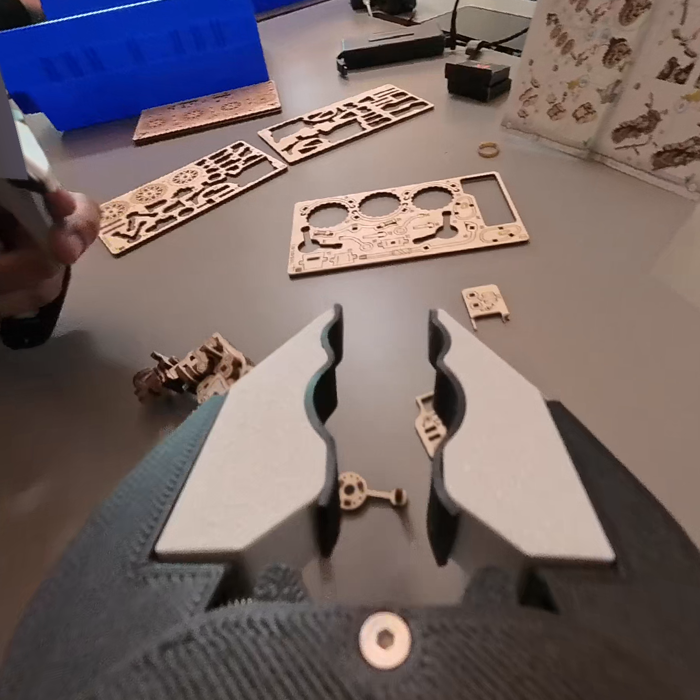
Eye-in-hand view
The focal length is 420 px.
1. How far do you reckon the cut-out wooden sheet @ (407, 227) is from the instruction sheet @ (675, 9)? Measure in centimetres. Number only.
21.6
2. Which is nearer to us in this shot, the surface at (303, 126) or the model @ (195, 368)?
model @ (195, 368)
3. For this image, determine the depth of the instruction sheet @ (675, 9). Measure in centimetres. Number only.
25.0
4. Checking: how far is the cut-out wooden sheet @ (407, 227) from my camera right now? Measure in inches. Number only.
12.0
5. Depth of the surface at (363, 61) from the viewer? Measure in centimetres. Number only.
53.4
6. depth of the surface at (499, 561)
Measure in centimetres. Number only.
6.5
